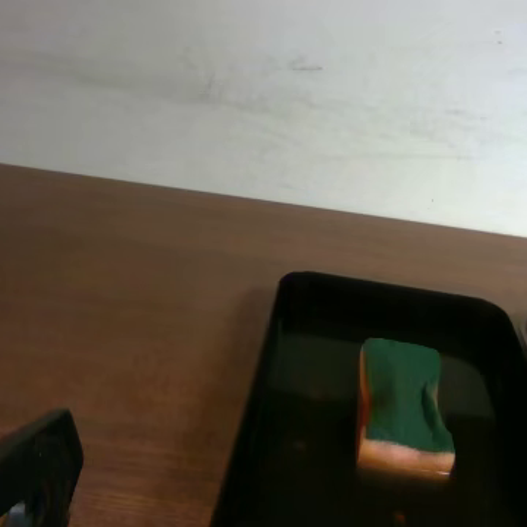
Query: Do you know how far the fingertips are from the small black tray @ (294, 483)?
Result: About 203 mm
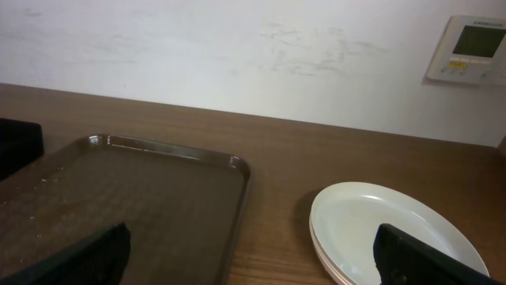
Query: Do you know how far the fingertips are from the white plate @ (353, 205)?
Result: About 308 mm
